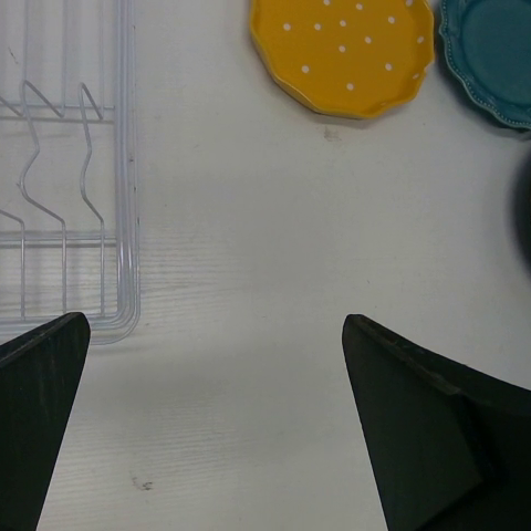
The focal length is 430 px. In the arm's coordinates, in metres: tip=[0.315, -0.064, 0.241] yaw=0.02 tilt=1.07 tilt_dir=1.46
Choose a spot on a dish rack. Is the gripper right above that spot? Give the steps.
Dish rack: pixel (10, 216)
Spot straight below the gripper: (165, 336)
Offset right in the image ≈ -0.130 m
Offset up in the image ≈ 0.096 m
Image right, in the arm's axes = (cos(yaw), sin(yaw)) = (cos(0.02), sin(0.02)) = (1.000, 0.020)
Image up, in the arm's axes = (-sin(yaw), cos(yaw)) = (-0.020, 1.000)
Move = offset right × image right + offset up × image up = -0.130 × (1.000, 0.020) + 0.096 × (-0.020, 1.000) = (-0.132, 0.093) m
New position = tip + move = (0.315, -0.064) + (-0.132, 0.093) = (0.183, 0.029) m
Length of the move = √((-0.132)² + 0.093²) = 0.161 m
Lined up (within 0.02 m)? 0.161 ≥ 0.02, so no
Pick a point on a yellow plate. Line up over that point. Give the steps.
Yellow plate: pixel (350, 58)
Spot straight below the gripper: (165, 336)
Offset right in the image ≈ 0.171 m
Offset up in the image ≈ 0.274 m
Image right, in the arm's axes = (cos(yaw), sin(yaw)) = (cos(0.02), sin(0.02)) = (1.000, 0.020)
Image up, in the arm's axes = (-sin(yaw), cos(yaw)) = (-0.020, 1.000)
Move = offset right × image right + offset up × image up = 0.171 × (1.000, 0.020) + 0.274 × (-0.020, 1.000) = (0.166, 0.277) m
New position = tip + move = (0.315, -0.064) + (0.166, 0.277) = (0.481, 0.213) m
Length of the move = √(0.166² + 0.277²) = 0.323 m
Lined up already (within 0.02 m)? 0.323 ≥ 0.02, so no
